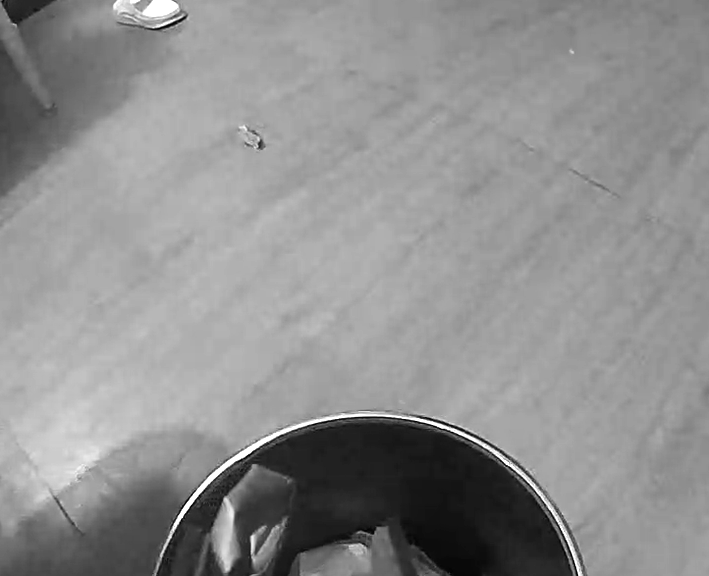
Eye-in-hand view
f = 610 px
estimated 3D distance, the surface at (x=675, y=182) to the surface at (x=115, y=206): 86 centimeters
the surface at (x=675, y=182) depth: 82 centimeters
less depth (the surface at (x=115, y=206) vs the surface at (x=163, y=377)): the surface at (x=163, y=377)
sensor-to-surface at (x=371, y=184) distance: 85 centimeters
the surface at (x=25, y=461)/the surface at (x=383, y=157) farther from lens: the surface at (x=383, y=157)
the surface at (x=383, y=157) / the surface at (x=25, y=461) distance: 65 centimeters
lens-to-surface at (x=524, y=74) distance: 101 centimeters
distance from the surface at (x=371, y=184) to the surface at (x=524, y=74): 41 centimeters
